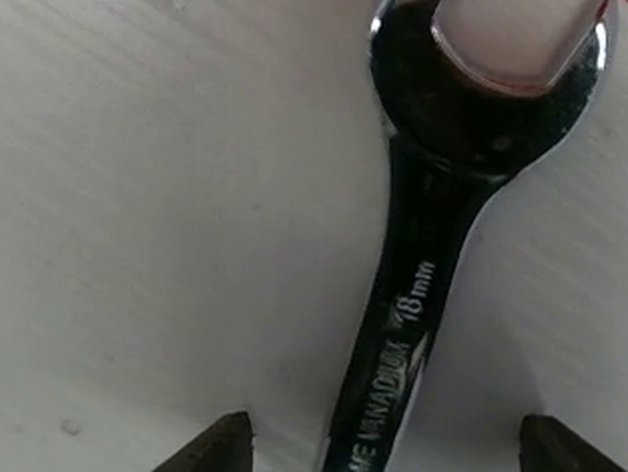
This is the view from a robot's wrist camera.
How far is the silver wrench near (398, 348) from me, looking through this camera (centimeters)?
Estimated at 13.3 cm.
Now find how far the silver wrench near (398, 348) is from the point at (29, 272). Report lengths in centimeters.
Close to 6.4 cm.
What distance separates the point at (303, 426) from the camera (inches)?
I'd estimate 5.8 in.
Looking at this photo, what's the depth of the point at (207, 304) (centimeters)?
It's 13.8 cm away.
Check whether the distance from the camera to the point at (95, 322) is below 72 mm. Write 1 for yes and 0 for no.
0
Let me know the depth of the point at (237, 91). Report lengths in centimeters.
Somewhere near 12.1 cm.
